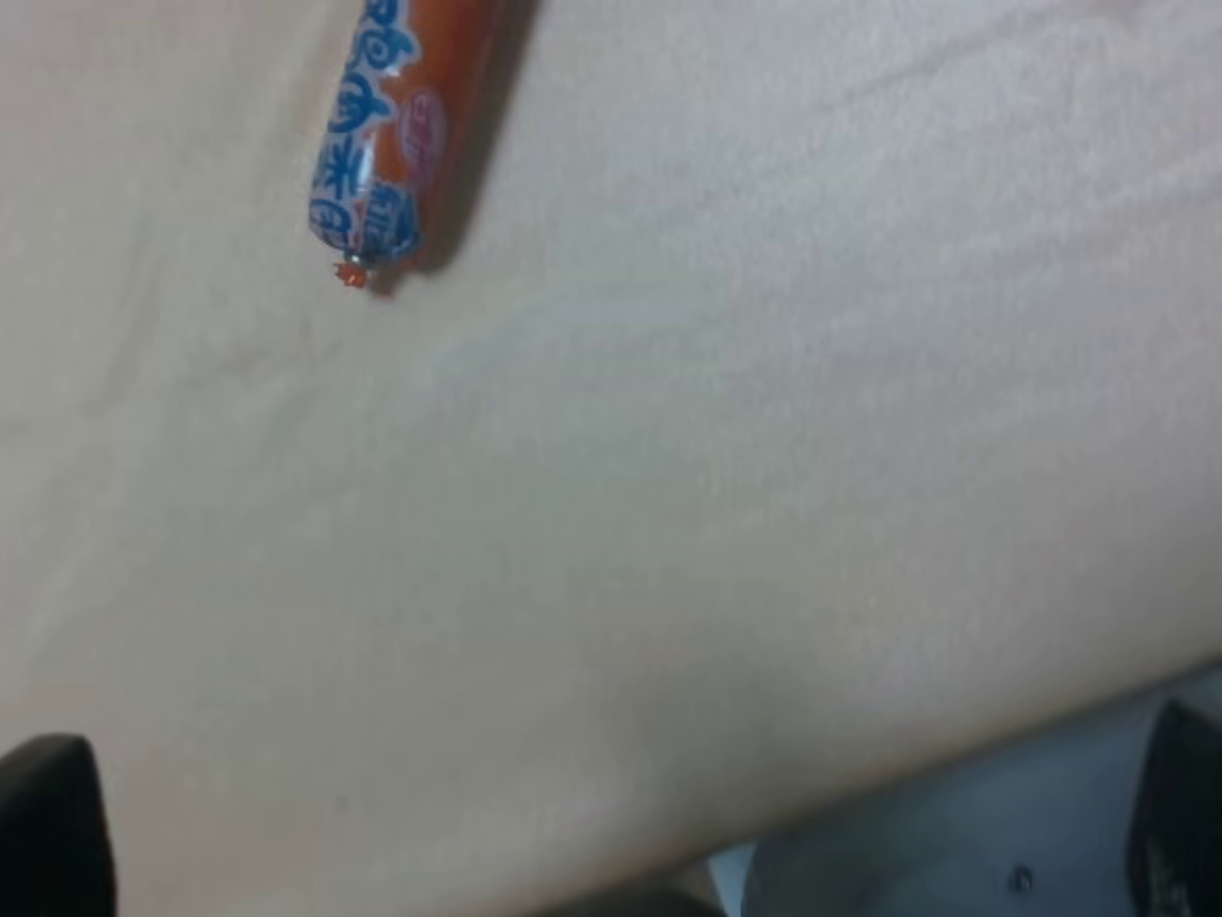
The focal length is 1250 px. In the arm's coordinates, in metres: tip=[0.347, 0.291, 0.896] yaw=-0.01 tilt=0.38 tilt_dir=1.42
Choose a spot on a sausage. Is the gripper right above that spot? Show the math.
Sausage: at (413, 73)
Where the gripper would land: (540, 608)
Offset right in the picture ≈ -0.026 m
Offset up in the picture ≈ 0.117 m
Picture right, in the arm's axes = (cos(yaw), sin(yaw)) = (cos(-0.01), sin(-0.01)) = (1.000, -0.010)
Picture up, in the arm's axes = (-sin(yaw), cos(yaw)) = (0.010, 1.000)
Move = offset right × picture right + offset up × picture up = -0.026 × (1.000, -0.010) + 0.117 × (0.010, 1.000) = (-0.025, 0.117) m
New position = tip + move = (0.347, 0.291) + (-0.025, 0.117) = (0.322, 0.408) m
Distance to move = √((-0.025)² + 0.117²) = 0.120 m
Lined up (within 0.02 m)? 0.120 ≥ 0.02, so no
